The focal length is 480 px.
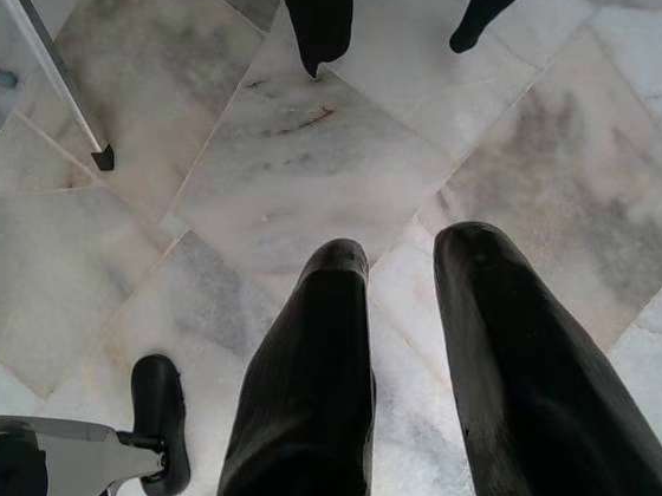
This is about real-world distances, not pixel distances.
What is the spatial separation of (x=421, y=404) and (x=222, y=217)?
1.254 ft

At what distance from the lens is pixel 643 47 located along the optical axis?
0.683 meters

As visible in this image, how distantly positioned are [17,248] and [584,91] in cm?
86.6

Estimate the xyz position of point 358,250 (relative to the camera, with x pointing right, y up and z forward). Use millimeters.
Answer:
(5, -1, 95)

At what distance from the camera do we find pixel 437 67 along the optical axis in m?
0.695

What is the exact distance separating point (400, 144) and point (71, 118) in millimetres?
498

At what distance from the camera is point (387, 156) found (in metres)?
0.688

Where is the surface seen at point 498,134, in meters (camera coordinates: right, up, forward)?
(0.239, 0.163, 0.684)

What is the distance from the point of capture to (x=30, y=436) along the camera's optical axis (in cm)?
37.4

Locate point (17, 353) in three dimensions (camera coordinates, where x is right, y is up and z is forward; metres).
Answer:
(-0.463, -0.156, 0.699)

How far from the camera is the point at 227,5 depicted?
720mm

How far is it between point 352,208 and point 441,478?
0.387 metres

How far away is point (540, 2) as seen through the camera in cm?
69.5

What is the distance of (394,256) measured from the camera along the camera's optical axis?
0.675 metres

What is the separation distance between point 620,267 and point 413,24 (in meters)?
0.455

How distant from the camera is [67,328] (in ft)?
2.285

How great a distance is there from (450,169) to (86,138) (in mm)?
543

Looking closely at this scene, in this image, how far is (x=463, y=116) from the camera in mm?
688
